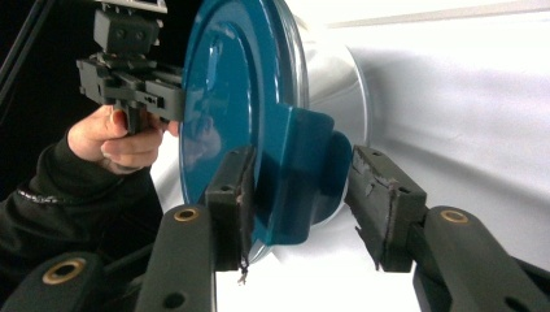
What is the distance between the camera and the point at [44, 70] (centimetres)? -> 103 cm.
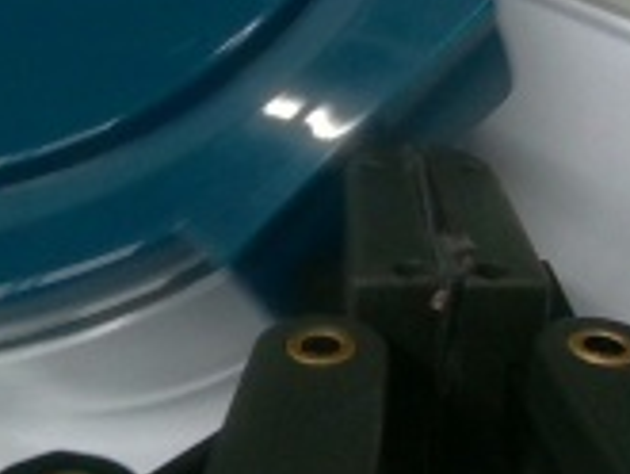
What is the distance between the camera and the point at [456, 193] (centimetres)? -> 9 cm.
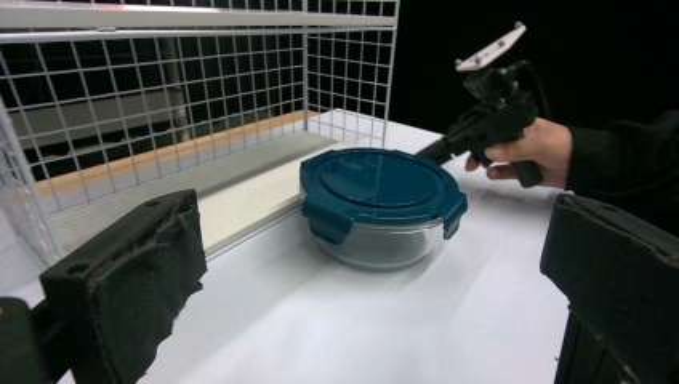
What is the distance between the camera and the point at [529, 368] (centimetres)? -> 23 cm.
